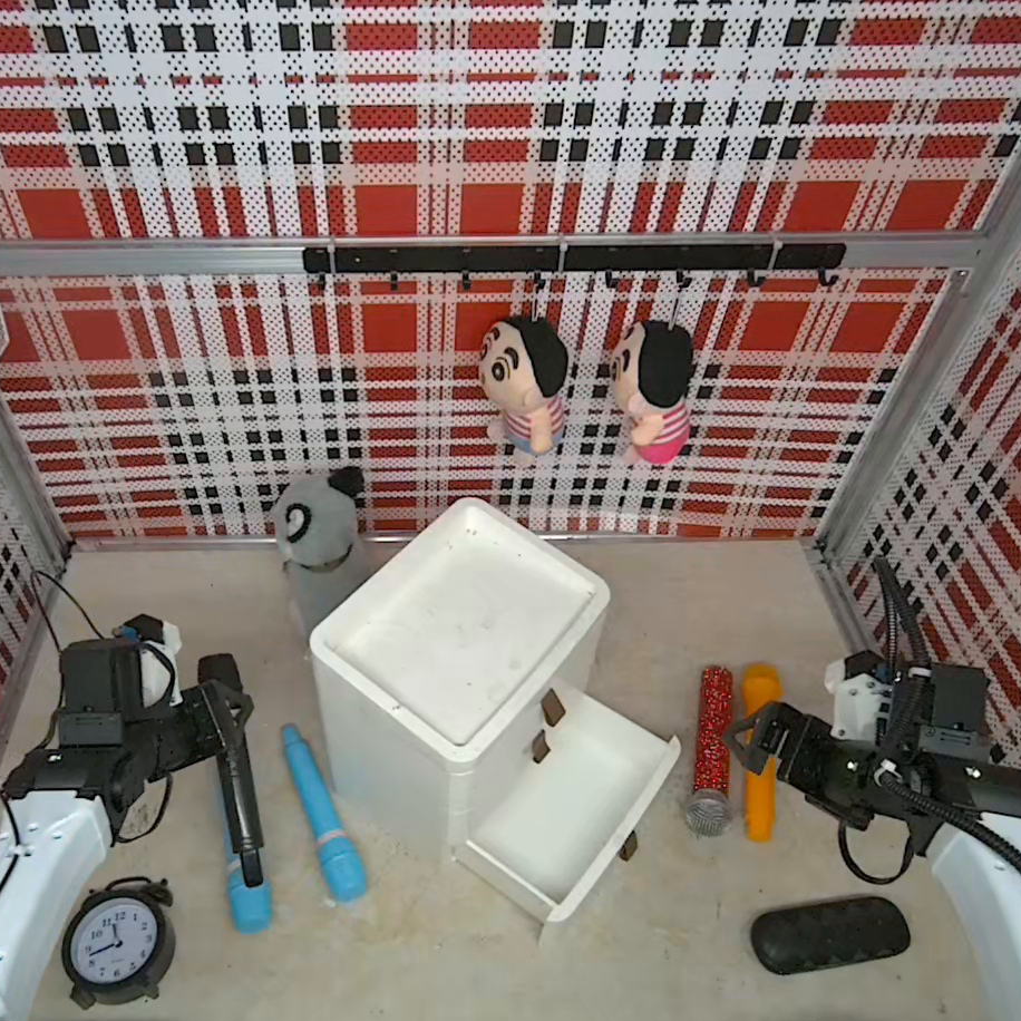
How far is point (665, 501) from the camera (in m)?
1.248
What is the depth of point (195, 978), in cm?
84.3
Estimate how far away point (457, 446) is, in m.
1.169
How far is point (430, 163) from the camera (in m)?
0.858
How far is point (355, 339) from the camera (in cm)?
103.0
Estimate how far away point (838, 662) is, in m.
0.767
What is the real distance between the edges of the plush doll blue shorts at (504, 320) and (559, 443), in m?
0.161
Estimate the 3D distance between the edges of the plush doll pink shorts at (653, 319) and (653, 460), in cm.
16.6
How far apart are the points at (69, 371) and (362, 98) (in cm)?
50.4
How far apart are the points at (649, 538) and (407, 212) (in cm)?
62.9
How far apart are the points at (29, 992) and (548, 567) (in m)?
0.602
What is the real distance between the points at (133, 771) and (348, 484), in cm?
50.2
